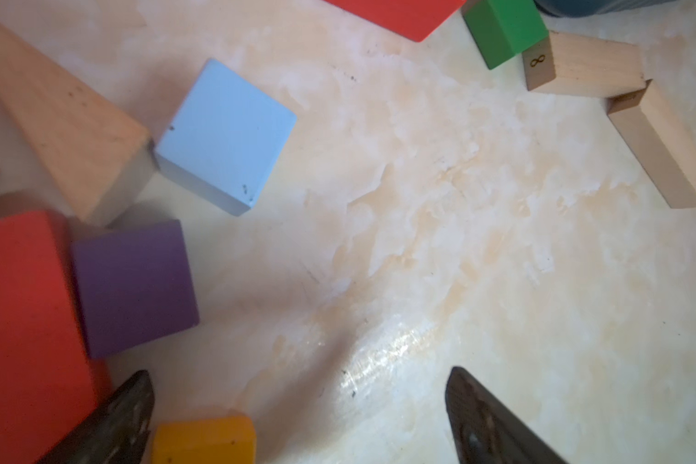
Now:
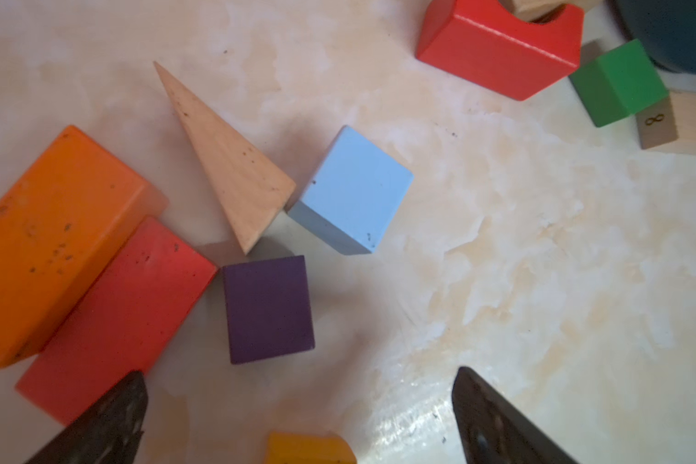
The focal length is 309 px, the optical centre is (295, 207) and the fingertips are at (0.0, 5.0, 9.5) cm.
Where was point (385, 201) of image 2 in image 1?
[263, 147]
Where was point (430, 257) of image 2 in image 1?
[333, 211]
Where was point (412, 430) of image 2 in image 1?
[320, 390]
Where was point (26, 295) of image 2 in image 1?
out of view
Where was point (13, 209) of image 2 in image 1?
out of view
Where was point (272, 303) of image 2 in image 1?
[140, 279]
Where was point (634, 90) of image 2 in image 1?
[519, 29]
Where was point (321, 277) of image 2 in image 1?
[210, 243]
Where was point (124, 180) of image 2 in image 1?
out of view
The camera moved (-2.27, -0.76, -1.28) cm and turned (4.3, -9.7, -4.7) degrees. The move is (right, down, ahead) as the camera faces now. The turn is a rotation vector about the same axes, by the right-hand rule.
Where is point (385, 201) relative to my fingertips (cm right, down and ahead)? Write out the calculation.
Match in image 1: (263, 147)
Lens distortion: small
Corrected for the turn = (263, 147) rotated by (-4.3, 9.7, 4.7) degrees = (320, 171)
Parallax in x = 320 - 385 = -65 px
Pixels from centre = 320 - 295 = 25 px
Depth = (focal length * move right - pixels from centre * move ahead) / parallax = (309 * (-2.27) - 25 * (-1.28)) / (-65) = (-701.43 - (-32)) / (-65) = -669.43 / (-65) = 10.3 cm
Right of the camera = (x - centre x) * depth / focal length = (385 - 295) * 10.3 / 309 = 3.0 cm
Down from the camera = (y - centre y) * depth / focal length = (201 - 207) * 10.3 / 309 = -0.2 cm
Offset = (right, down, depth) - fingertips = (3.0, -0.2, 10.3) - (0.0, 5.0, 9.5) = (3.0, -5.2, 0.8) cm
Between the fingers? no
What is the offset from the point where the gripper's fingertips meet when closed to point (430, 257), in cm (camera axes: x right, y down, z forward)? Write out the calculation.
Match in image 1: (333, 211)
Lens distortion: small
Corrected for the turn = (333, 211) rotated by (-4.3, 9.7, 4.7) degrees = (387, 240)
Parallax in x = 387 - 430 = -43 px
Pixels from centre = 387 - 295 = 92 px
Depth = (focal length * move right - pixels from centre * move ahead) / parallax = (309 * (-2.27) - 92 * (-1.28)) / (-43) = (-701.43 - (-117.76)) / (-43) = -583.67 / (-43) = 13.6 cm
Right of the camera = (x - centre x) * depth / focal length = (430 - 295) * 13.6 / 309 = 5.9 cm
Down from the camera = (y - centre y) * depth / focal length = (257 - 207) * 13.6 / 309 = 2.2 cm
Offset = (right, down, depth) - fingertips = (5.9, 2.2, 13.6) - (0.0, 5.0, 9.5) = (5.9, -2.8, 4.1) cm
Between the fingers? no
